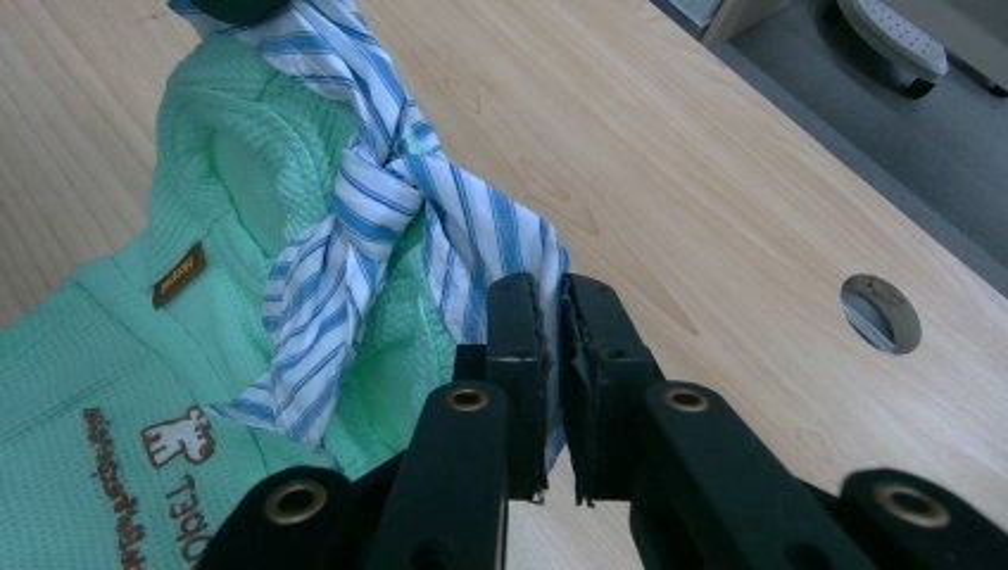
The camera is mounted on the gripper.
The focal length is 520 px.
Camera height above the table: 21.3 cm
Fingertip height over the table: 11.3 cm
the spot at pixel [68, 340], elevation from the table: 0.0 cm
